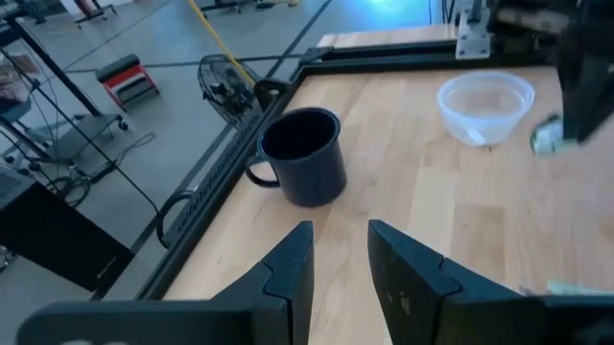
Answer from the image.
1. Ignore everything else; how wide is the black cup? A rough figure will do. Spell it out.
Four inches
